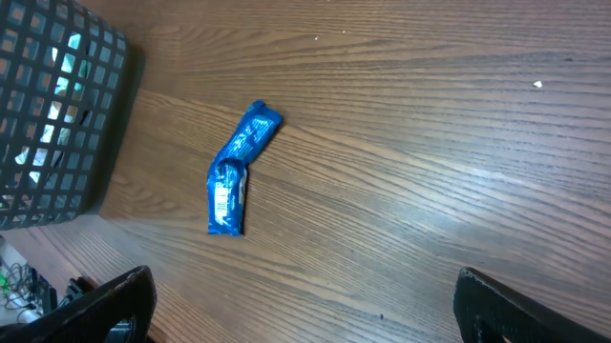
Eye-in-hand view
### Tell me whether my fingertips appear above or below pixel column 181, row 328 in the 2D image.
Above

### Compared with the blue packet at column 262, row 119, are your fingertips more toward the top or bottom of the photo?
Bottom

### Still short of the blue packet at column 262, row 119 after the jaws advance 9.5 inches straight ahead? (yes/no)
Yes

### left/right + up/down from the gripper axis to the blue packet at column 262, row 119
Left 2.1 inches; down 1.3 inches

